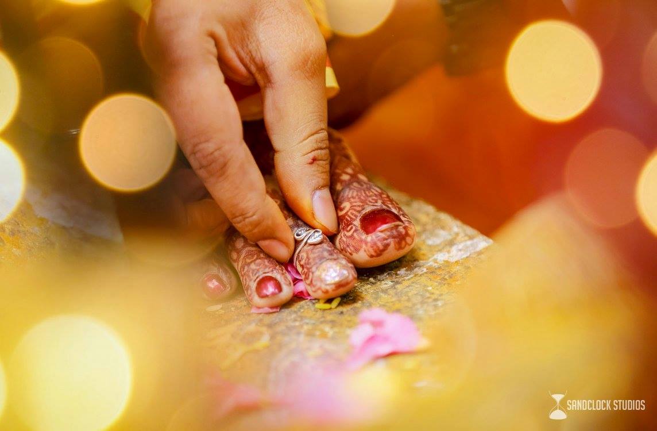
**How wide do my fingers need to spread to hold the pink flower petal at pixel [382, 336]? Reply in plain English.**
To grasp the pink flower petal at pixel [382, 336], the gripper must open about 2.6 cm.

